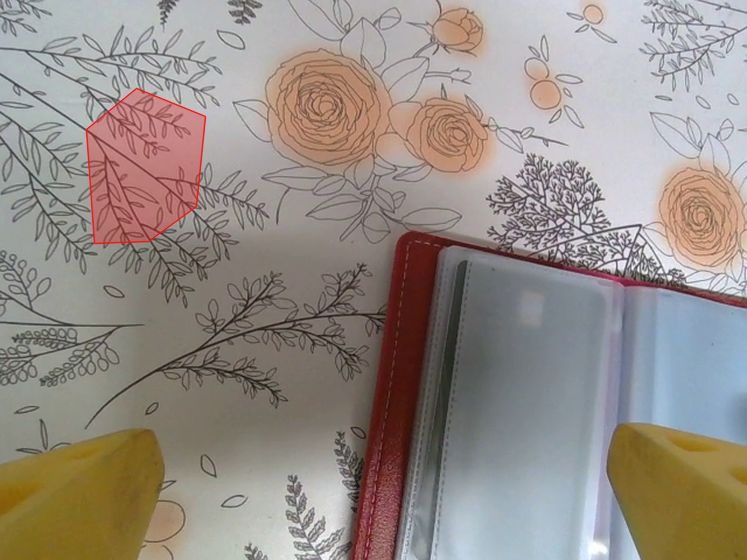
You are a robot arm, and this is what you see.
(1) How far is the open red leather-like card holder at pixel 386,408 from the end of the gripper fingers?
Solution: 4.4 centimetres
